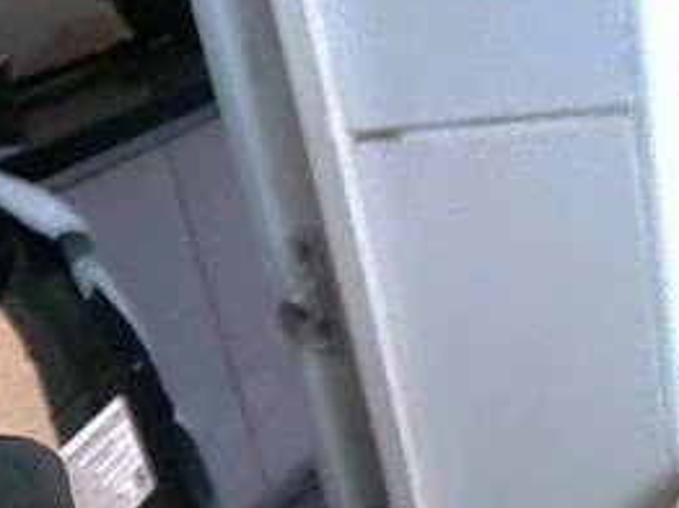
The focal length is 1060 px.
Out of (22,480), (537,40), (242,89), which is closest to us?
(22,480)

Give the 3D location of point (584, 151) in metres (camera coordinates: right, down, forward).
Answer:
(0.088, -0.036, 0.390)

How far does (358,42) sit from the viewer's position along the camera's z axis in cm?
41.9

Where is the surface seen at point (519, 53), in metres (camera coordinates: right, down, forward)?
(0.064, -0.070, 0.389)

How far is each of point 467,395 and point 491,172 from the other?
103 mm

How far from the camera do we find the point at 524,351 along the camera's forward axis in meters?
0.435

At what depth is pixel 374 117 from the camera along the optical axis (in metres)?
0.429

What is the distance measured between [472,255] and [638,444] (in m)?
0.102

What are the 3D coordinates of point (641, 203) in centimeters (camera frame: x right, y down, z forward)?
(10.8, -1.7, 38.5)

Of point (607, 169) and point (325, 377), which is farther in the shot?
point (325, 377)

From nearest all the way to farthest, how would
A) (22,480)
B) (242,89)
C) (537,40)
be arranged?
(22,480), (537,40), (242,89)

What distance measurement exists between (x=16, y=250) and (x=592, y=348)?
22.8 cm

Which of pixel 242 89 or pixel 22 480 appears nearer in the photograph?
pixel 22 480

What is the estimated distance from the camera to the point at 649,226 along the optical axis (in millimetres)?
387

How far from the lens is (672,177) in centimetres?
37.7

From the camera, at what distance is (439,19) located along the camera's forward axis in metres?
0.400

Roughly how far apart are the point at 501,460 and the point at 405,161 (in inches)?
5.51

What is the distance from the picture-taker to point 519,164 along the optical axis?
15.94 inches

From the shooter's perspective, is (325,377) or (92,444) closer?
(92,444)

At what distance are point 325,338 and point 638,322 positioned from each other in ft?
0.453

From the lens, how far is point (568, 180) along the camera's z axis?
397 millimetres

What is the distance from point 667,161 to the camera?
0.376 metres

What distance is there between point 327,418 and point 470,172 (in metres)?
0.142
